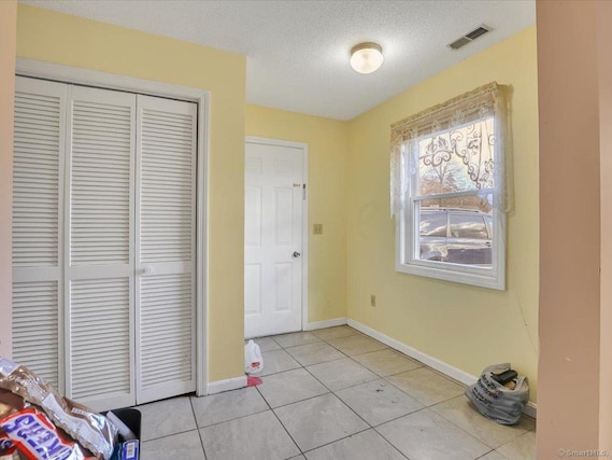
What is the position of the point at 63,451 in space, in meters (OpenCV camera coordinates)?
(-0.40, 0.36, 0.50)

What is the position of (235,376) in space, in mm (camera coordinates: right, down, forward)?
(-521, 1076, 2216)

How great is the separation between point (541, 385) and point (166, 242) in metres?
2.05

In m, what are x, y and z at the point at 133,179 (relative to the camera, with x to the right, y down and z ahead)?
(-1.12, -0.33, 1.97)

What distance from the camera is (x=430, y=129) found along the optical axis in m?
2.50

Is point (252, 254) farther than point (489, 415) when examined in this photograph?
Yes

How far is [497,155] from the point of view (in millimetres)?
1995

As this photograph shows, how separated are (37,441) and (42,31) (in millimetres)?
2248

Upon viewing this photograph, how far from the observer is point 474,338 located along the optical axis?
86.3 inches

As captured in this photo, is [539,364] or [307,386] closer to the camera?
[539,364]

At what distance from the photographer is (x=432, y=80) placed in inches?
99.0

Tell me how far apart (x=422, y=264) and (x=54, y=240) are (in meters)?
2.70

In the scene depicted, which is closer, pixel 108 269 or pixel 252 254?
pixel 108 269

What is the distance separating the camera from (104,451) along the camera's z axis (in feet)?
1.99

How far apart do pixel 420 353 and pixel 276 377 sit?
1.26 m

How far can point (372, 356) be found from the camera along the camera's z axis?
2766 millimetres

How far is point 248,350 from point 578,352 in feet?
7.40

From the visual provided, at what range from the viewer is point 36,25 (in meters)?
1.75

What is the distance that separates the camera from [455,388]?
7.20 ft

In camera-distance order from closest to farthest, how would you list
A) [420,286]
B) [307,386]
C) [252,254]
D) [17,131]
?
[17,131]
[307,386]
[420,286]
[252,254]

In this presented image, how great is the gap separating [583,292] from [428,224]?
2.04 m

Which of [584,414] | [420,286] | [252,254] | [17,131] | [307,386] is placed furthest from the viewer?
[252,254]

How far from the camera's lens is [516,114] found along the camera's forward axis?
195 cm
